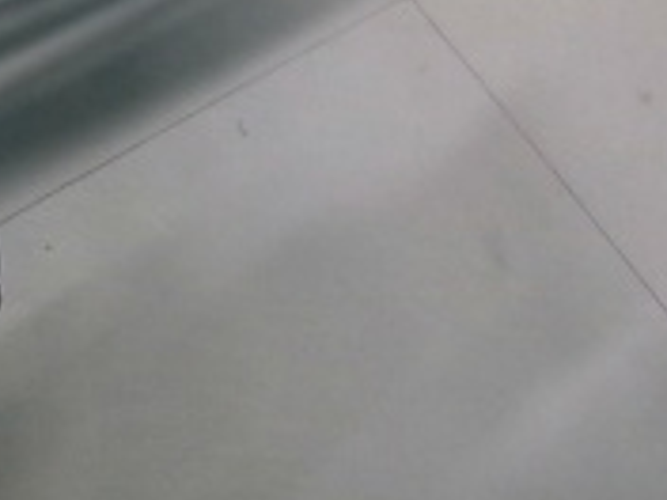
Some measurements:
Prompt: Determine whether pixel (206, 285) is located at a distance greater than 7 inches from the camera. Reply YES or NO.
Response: NO

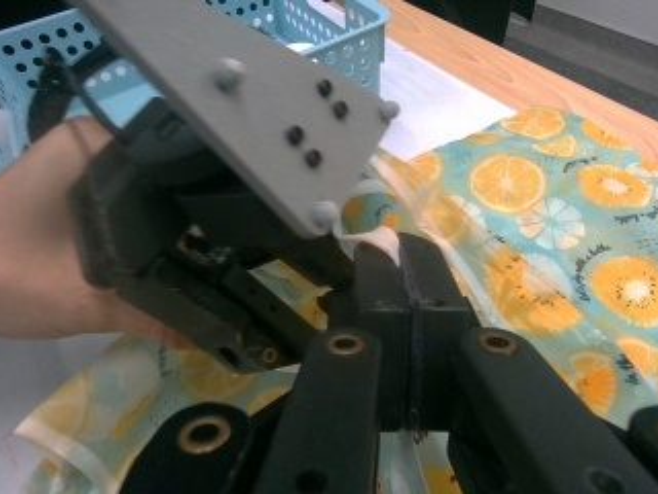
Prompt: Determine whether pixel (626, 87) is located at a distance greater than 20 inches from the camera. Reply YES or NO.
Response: YES

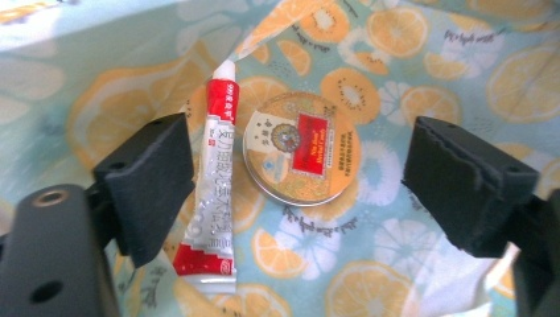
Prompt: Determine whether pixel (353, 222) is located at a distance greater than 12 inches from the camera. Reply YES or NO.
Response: NO

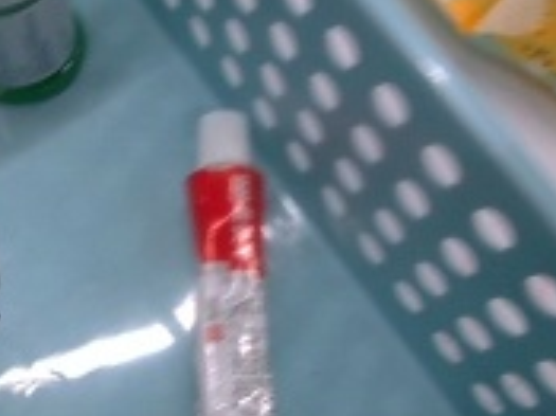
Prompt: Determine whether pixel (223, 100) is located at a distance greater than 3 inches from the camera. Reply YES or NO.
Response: YES

